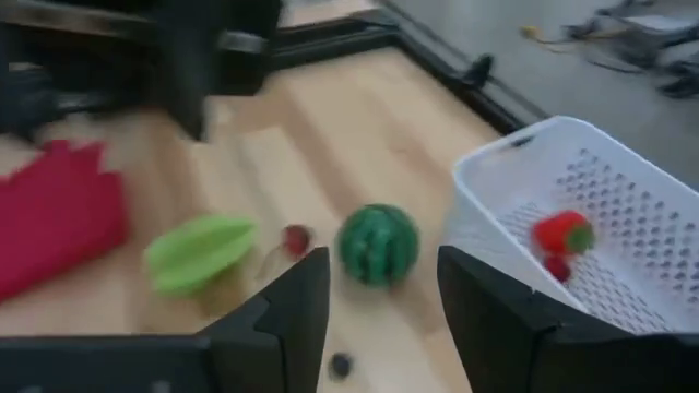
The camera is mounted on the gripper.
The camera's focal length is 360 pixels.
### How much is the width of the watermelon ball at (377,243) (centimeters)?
My estimate is 5.7 cm.

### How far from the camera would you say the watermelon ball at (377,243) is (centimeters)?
I'd estimate 24.0 cm.

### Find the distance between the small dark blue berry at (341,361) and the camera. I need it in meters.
0.232 m.

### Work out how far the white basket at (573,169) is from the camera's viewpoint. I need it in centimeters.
The camera is 31.4 cm from the white basket at (573,169).

